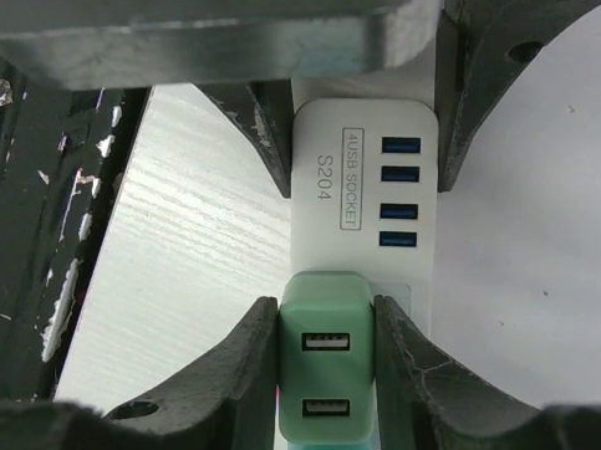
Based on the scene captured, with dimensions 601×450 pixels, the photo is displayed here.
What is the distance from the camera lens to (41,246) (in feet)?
0.737

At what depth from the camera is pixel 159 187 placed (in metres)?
0.217

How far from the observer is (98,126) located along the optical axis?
8.51 inches

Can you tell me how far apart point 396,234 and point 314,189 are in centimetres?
3.1

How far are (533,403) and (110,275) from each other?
18.0 centimetres

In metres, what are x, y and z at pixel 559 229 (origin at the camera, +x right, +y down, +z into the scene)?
(0.100, 0.002, 0.201)

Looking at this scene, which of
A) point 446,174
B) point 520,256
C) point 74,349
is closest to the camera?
point 446,174

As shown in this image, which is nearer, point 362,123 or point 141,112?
point 362,123

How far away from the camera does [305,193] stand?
7.19 inches

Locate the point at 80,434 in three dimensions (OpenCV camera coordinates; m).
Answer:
(-0.015, 0.014, 0.036)

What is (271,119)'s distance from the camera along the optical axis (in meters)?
0.155

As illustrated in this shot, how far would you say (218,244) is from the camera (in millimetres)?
217

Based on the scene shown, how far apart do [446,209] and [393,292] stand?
4.4 cm

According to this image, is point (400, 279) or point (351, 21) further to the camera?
point (400, 279)

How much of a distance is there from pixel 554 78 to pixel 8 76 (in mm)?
208

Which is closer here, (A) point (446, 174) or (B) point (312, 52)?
(B) point (312, 52)

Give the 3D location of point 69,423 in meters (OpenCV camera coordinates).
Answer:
(-0.015, 0.013, 0.035)

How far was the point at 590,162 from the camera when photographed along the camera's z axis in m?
0.197

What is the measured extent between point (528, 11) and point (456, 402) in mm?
73

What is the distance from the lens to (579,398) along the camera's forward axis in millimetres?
207

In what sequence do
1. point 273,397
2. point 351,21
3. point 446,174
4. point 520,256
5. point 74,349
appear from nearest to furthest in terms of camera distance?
1. point 351,21
2. point 273,397
3. point 446,174
4. point 520,256
5. point 74,349

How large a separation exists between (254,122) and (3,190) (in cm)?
12.7

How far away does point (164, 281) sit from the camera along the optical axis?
0.222 metres
